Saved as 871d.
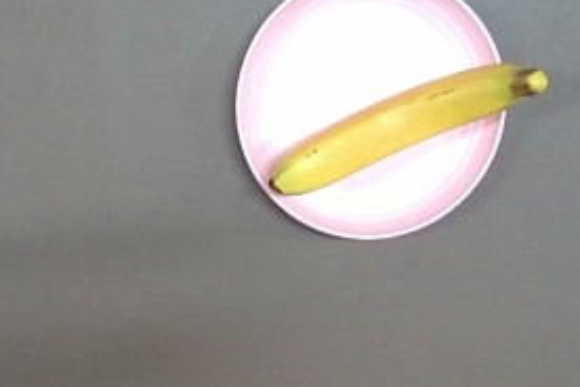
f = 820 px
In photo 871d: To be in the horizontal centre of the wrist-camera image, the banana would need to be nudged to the left.
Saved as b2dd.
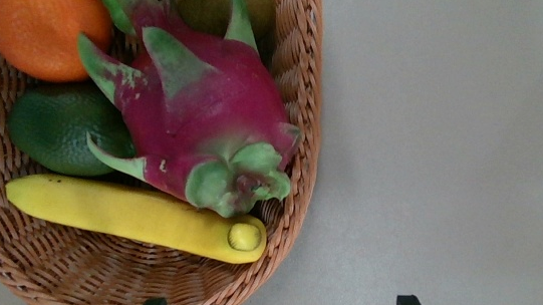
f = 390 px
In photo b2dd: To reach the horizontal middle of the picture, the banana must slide right.
